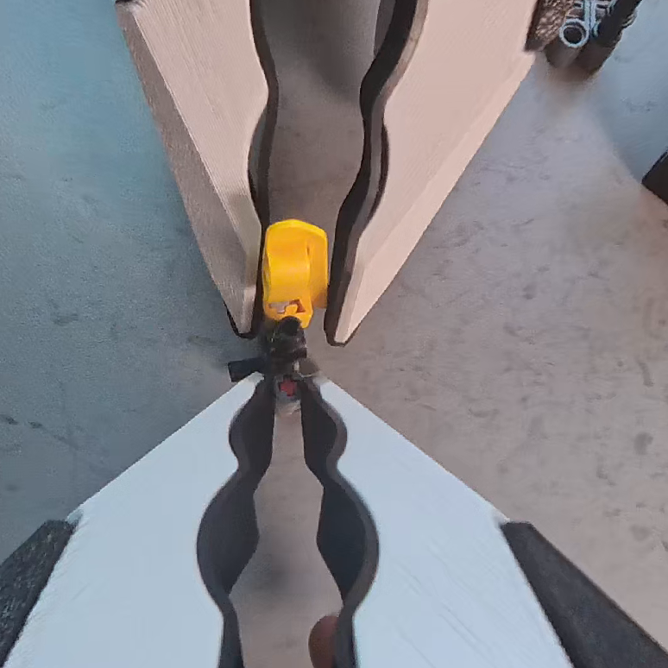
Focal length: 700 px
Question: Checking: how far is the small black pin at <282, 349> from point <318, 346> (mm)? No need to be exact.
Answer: 30

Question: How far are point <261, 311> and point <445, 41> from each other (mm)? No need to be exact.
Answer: 59

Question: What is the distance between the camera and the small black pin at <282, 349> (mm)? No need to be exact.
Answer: 143

